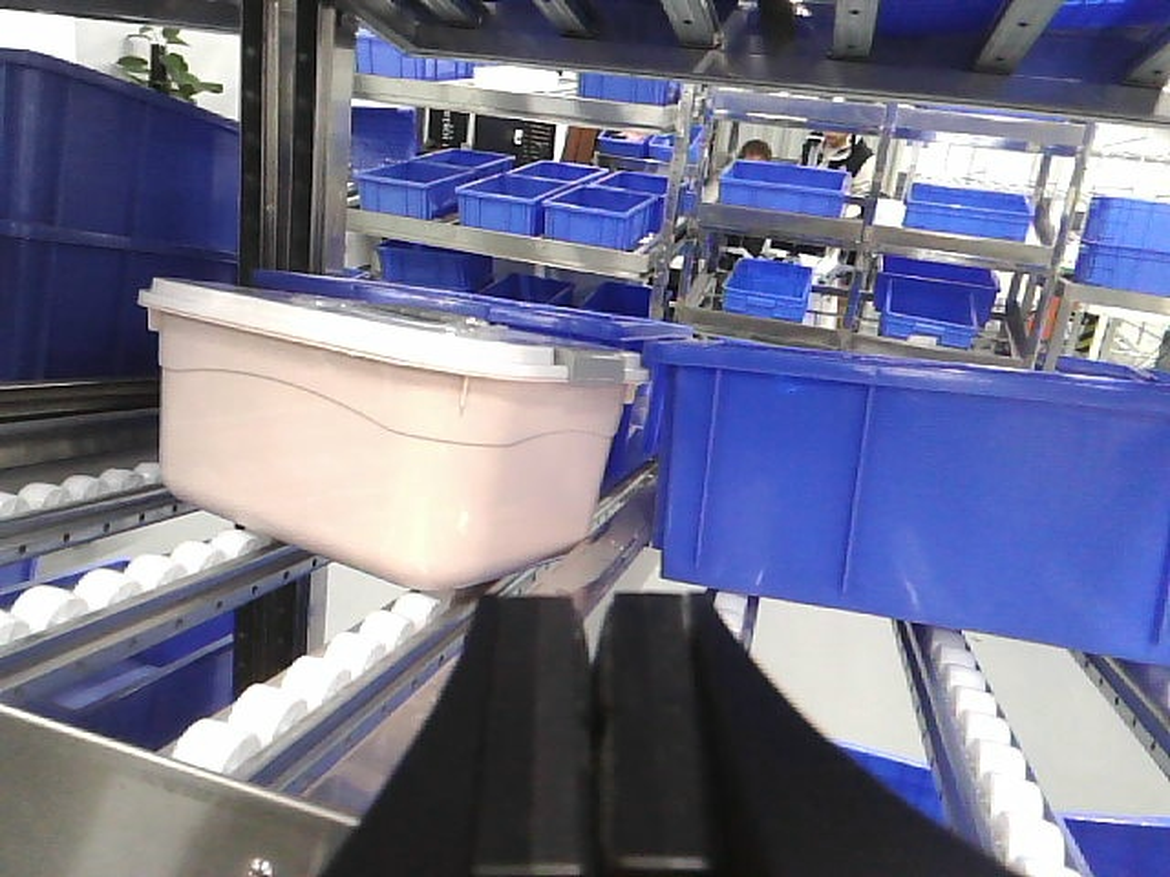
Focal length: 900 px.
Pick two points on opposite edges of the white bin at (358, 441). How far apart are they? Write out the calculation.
Real size ≈ 31.0 cm
Edge pixels: (160, 411), (601, 479)
Size in pixels = √((601 − 160)² + (479 − 411)²) = 446 px
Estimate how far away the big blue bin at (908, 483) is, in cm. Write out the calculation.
Real size ≈ 16.8 cm
Edge pixels: (896, 615), (920, 363)
Size in pixels = √((920 − 896)² + (615 − 363)²) = 253 px
Distance = focal length × real size ÷ size in pixels = 900 × 16.8 ÷ 253 = 59.8 cm
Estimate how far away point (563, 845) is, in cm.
7.1
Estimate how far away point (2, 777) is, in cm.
28.7
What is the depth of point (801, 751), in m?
0.083
